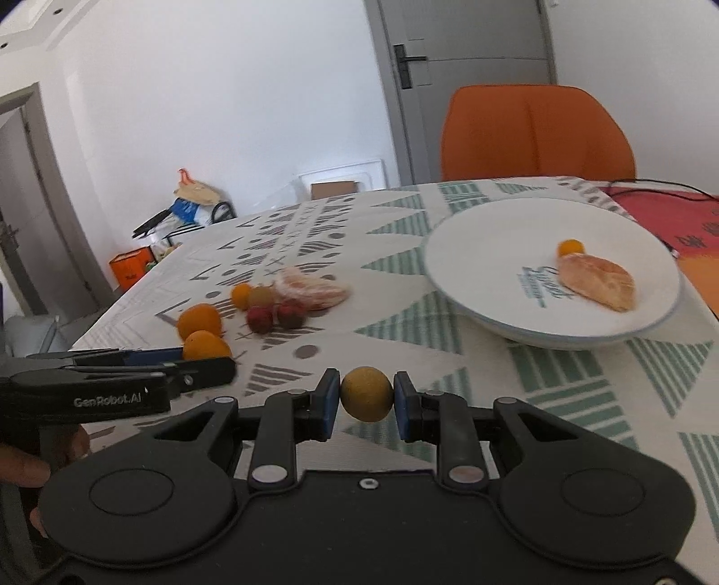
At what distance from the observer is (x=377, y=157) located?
161.7 centimetres

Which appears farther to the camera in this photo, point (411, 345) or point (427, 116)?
point (427, 116)

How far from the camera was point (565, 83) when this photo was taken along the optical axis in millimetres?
1143

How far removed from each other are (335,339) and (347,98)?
158.2 centimetres

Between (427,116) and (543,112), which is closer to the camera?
(543,112)

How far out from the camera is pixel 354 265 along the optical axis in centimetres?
32.1

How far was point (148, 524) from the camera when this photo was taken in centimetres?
3.6

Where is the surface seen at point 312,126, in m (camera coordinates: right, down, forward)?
(-0.295, -0.880, 1.557)

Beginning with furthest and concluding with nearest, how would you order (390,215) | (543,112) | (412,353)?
(543,112) > (390,215) > (412,353)

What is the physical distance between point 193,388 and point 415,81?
1.644 m

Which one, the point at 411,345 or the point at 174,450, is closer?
the point at 174,450

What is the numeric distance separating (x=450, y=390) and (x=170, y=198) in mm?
2266

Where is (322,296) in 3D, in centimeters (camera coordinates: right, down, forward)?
(-3.8, -0.1, 27.3)

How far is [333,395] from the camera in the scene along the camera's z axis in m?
0.110

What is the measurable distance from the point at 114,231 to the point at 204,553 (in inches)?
113.85

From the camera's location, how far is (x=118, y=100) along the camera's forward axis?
146.4 centimetres

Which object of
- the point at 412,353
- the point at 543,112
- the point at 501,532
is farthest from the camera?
the point at 543,112

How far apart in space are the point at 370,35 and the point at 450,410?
5.679 feet

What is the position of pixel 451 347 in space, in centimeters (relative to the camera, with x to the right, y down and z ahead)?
(5.4, 3.2, 21.3)

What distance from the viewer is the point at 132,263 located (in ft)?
6.549

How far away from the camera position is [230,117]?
5.083ft

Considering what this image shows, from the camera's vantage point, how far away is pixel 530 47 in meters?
1.151

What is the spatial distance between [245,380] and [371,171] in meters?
1.581
